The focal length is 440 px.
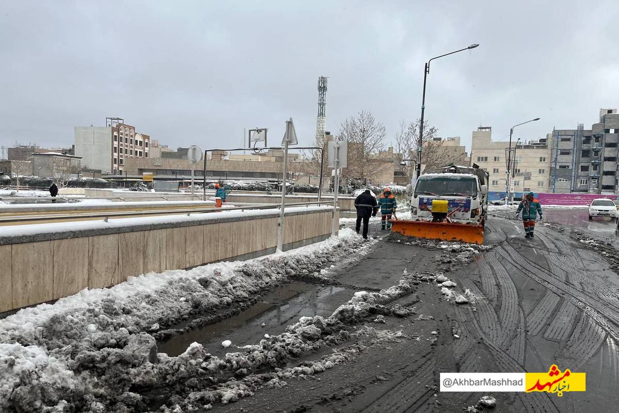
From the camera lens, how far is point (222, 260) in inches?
332

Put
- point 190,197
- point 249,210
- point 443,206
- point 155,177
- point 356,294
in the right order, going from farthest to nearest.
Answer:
point 155,177 → point 190,197 → point 443,206 → point 249,210 → point 356,294

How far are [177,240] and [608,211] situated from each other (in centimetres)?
3367

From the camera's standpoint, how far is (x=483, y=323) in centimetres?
604

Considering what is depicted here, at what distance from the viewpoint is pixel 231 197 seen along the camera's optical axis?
25484 millimetres

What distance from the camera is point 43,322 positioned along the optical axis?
452cm

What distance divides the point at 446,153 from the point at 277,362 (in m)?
43.8

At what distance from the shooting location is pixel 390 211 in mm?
18312

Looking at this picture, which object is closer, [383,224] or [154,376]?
[154,376]

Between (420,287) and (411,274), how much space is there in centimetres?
103

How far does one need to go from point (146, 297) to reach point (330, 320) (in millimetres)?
2497

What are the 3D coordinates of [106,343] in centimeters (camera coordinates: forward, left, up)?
(449, 208, -139)

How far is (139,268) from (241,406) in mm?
3528

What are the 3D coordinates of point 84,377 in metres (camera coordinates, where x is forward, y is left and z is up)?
(3.84, 1.97, -1.50)

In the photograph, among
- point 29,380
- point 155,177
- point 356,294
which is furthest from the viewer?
point 155,177

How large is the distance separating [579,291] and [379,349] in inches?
207

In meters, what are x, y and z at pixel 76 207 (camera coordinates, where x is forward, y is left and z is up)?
(11.84, 6.29, -0.02)

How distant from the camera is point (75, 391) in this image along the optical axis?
363 centimetres

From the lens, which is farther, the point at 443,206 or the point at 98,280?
the point at 443,206

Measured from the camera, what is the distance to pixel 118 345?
458cm

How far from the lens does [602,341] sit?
546cm

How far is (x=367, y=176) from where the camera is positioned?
39.3 meters

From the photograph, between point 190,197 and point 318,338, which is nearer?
point 318,338
